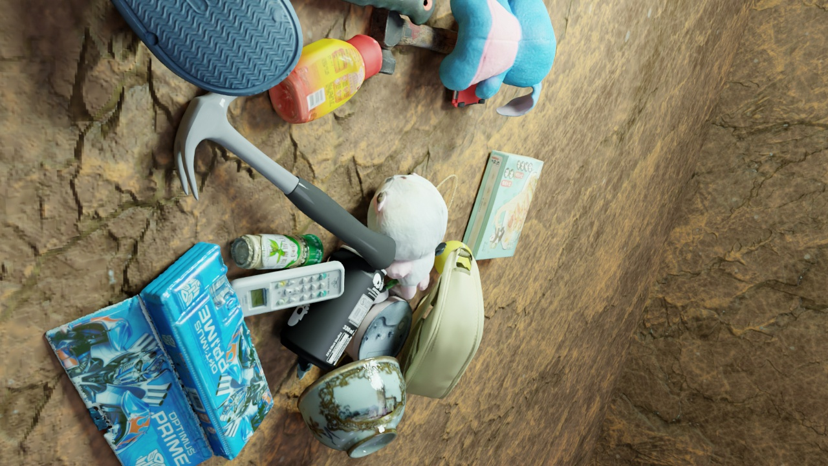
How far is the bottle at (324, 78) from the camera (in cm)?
63.4
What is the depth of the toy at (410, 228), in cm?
81.7
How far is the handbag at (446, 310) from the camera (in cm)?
91.7
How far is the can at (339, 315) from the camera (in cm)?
76.3
